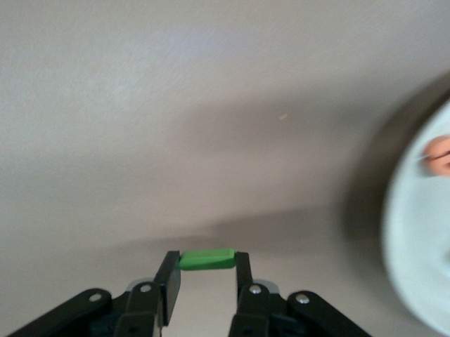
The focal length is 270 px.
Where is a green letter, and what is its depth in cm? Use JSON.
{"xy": [206, 260], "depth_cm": 14.9}
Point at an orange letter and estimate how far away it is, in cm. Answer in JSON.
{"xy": [439, 154], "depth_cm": 16.3}
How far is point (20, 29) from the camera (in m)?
0.163
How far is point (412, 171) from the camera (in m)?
0.169
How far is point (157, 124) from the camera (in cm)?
17.5
